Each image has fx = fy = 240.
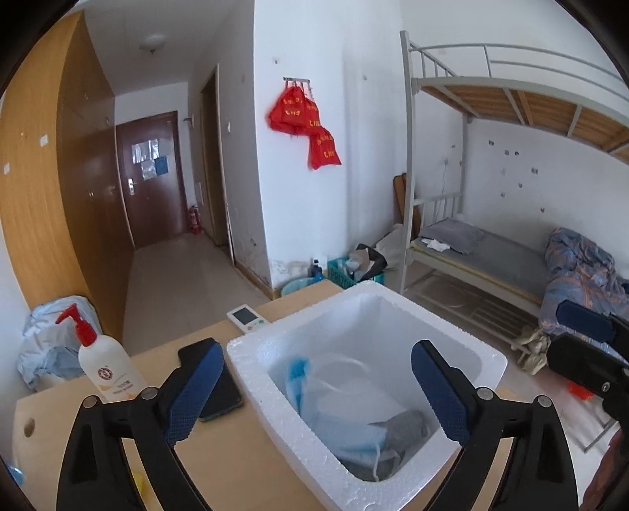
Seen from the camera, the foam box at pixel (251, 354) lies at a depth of 0.6 feet.
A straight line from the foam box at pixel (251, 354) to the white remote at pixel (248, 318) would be 0.9 feet long.
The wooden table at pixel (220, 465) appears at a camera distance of 0.6 feet.
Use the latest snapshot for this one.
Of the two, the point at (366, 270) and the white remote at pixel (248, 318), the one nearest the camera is the white remote at pixel (248, 318).
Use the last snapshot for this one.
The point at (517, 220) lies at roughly 4.9 feet from the camera.
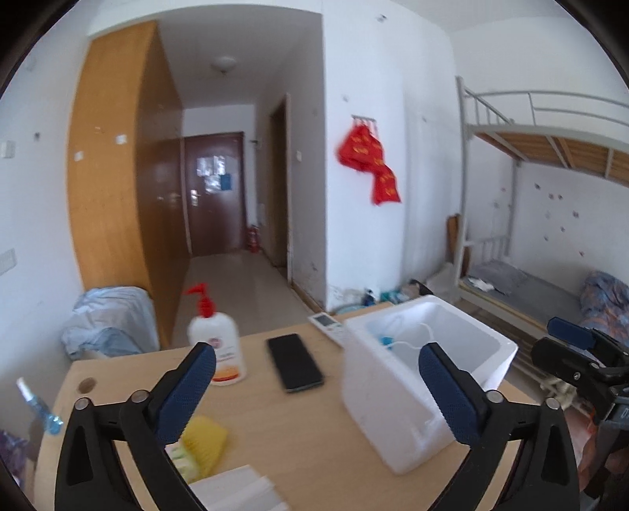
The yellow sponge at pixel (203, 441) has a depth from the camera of 0.8 feet.
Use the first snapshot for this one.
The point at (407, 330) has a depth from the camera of 0.7 feet.
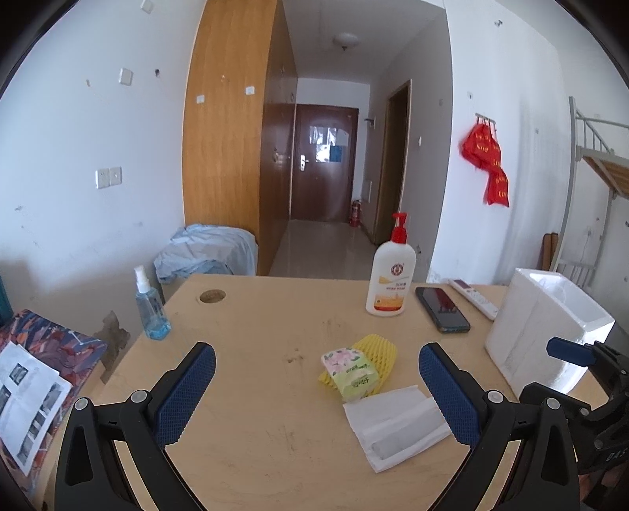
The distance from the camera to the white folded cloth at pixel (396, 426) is 0.7 feet.
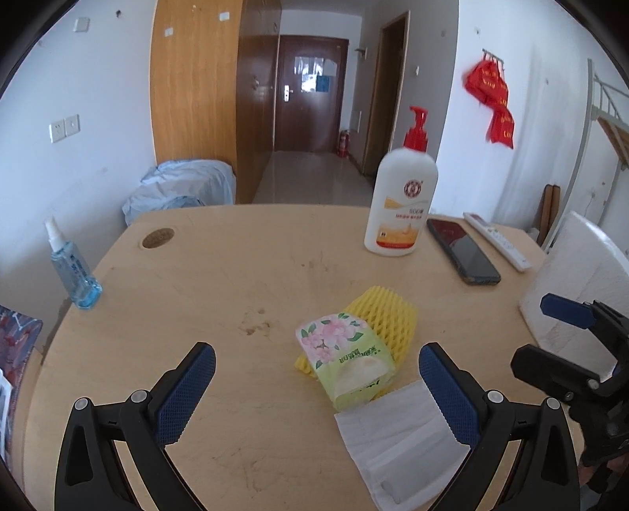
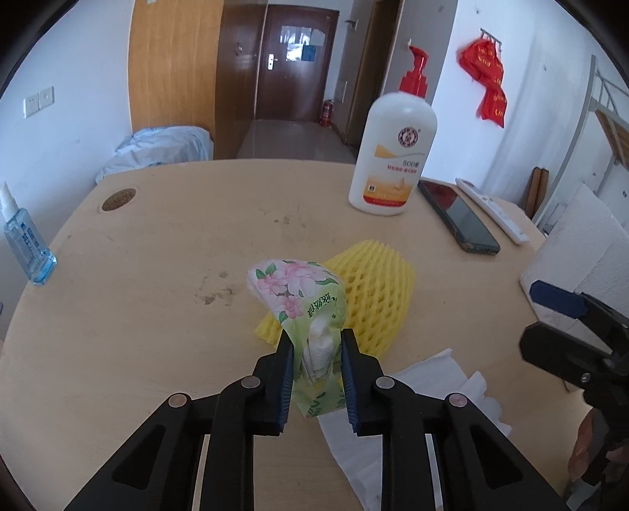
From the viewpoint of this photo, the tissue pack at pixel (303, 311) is 0.4 feet away.
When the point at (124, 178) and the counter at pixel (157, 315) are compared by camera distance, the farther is the point at (124, 178).
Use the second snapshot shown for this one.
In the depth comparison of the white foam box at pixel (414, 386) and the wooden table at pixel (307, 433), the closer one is the white foam box.
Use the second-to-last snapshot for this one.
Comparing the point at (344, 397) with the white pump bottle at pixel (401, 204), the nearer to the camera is the point at (344, 397).
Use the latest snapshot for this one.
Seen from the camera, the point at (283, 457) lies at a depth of 0.3 feet.
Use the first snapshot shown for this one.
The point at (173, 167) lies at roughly 10.3 feet from the camera.
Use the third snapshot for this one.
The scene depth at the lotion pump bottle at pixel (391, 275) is 1.3 feet.
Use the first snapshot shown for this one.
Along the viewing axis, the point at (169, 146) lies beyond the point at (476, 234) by 4.8 feet.
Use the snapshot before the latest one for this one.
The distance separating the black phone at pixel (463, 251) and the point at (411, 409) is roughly 0.9 feet.
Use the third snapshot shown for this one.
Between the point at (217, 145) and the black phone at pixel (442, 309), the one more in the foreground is the black phone at pixel (442, 309).
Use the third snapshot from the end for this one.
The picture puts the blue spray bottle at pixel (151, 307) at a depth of 1.0 feet.
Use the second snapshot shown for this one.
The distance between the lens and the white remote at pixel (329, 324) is 1.8 feet.
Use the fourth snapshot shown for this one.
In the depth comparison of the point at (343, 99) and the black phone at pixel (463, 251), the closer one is the black phone at pixel (463, 251).
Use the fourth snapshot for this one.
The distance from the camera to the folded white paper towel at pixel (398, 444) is 0.4 feet.
